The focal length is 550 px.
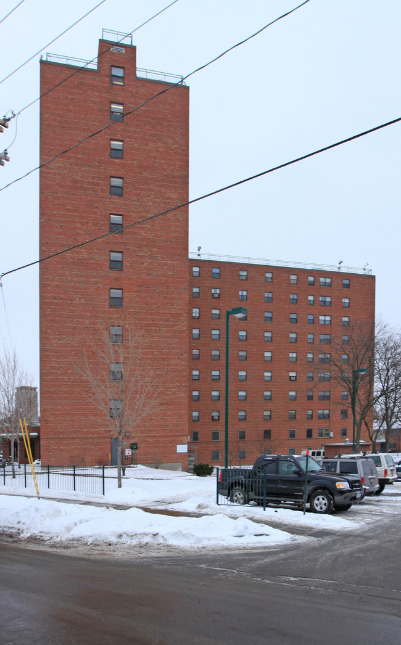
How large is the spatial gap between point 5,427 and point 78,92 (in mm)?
23991

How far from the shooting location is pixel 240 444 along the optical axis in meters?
56.6

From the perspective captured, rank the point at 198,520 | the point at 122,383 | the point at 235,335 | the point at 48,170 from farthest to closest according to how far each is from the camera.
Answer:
the point at 235,335 > the point at 48,170 > the point at 122,383 > the point at 198,520

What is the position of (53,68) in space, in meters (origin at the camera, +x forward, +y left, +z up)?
(38.56, 10.40, 17.99)

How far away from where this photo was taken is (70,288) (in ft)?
123

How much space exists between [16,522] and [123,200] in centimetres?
2824

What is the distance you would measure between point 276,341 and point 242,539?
4842 centimetres

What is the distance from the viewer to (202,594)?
27.1ft

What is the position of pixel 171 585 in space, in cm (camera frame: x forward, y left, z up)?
(877, 47, -423)

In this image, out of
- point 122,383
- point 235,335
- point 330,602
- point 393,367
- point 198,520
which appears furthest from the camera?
point 235,335

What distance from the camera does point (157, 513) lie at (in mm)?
15898

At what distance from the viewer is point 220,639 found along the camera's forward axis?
6.38 m

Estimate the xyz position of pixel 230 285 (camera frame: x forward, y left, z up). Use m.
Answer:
(58.34, -3.20, 3.93)

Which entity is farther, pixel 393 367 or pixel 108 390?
pixel 393 367

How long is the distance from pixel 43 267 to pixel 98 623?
106ft

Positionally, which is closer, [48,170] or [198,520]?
[198,520]

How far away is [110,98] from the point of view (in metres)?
39.3

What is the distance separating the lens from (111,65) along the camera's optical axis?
39.7m

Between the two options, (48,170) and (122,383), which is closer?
(122,383)

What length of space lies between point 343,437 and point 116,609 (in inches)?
2315

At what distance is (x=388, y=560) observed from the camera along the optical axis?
10859 millimetres

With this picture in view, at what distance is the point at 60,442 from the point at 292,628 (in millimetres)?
31815

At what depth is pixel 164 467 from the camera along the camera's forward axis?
38875mm
